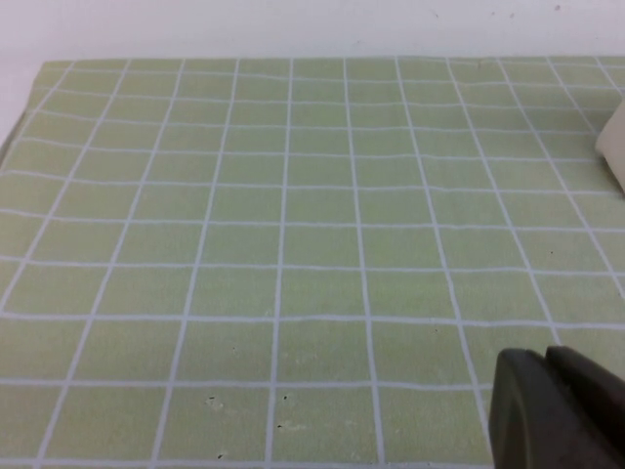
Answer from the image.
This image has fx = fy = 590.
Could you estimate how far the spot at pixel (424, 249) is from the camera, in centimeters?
35.8 centimeters
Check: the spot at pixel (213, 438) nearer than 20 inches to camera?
yes
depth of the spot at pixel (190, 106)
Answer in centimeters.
46.7 centimeters
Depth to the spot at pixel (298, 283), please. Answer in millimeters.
330 millimeters
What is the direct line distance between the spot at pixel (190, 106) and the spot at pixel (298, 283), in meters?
0.209 meters
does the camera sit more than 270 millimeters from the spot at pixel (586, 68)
yes
